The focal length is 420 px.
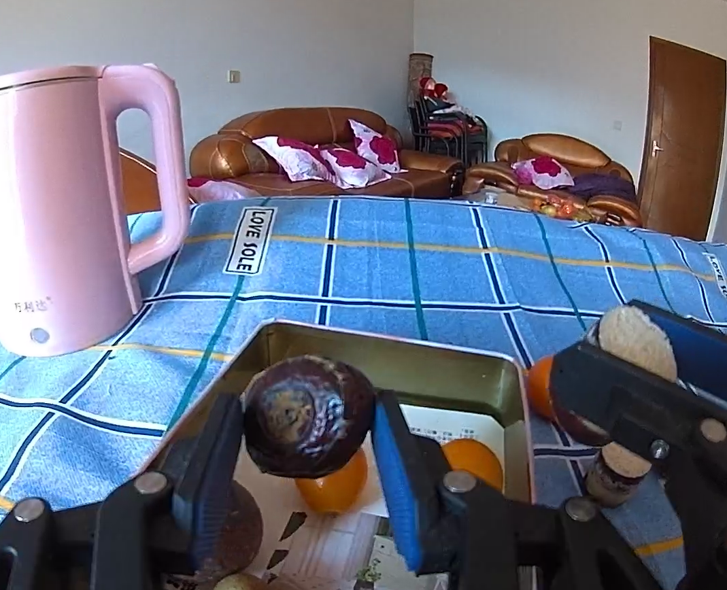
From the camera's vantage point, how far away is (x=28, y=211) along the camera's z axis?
8.42 inches

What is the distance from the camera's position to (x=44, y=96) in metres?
0.191

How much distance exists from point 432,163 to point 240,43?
5.891 ft

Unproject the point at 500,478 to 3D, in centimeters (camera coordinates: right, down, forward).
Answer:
(6.3, 8.0, 16.5)

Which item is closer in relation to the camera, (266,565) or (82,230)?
(266,565)

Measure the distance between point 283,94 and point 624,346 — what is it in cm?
314.5

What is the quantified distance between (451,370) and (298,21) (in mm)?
3283

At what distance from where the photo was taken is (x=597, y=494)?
178 mm

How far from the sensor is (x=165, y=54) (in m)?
1.927

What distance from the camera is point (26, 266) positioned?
0.224m

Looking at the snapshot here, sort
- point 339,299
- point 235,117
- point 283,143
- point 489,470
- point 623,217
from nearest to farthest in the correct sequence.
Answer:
point 489,470
point 339,299
point 283,143
point 235,117
point 623,217

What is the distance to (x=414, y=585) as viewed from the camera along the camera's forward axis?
14.2 centimetres

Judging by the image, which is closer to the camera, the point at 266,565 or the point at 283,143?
the point at 266,565

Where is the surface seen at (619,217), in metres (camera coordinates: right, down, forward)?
(2.041, -0.595, 2.788)

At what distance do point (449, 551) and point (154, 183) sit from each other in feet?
3.757

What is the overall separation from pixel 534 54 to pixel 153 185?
4002 millimetres

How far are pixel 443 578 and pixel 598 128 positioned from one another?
14.223 feet

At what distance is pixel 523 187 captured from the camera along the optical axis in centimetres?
304.7

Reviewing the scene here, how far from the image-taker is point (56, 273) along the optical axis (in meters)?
0.237

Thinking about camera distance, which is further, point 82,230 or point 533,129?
point 533,129

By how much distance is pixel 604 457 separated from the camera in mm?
177

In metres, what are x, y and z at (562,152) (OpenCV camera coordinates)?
(1.854, -1.276, 3.334)

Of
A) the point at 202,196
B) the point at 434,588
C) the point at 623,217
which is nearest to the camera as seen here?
the point at 434,588
